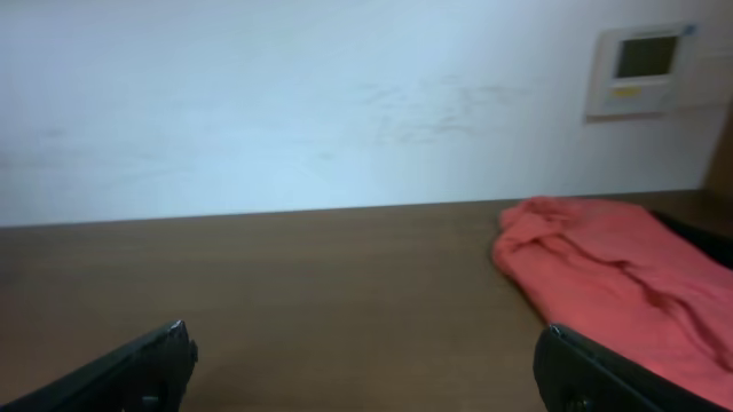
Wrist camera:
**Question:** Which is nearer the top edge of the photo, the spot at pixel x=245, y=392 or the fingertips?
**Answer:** the fingertips

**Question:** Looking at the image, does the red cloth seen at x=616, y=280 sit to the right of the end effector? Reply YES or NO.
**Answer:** YES

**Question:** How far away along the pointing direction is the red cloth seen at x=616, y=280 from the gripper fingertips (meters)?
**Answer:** 0.268

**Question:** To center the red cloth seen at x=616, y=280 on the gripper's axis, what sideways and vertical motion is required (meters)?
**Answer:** right 0.280, then down 0.176

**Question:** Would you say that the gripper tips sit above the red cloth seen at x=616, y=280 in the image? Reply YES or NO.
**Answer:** NO

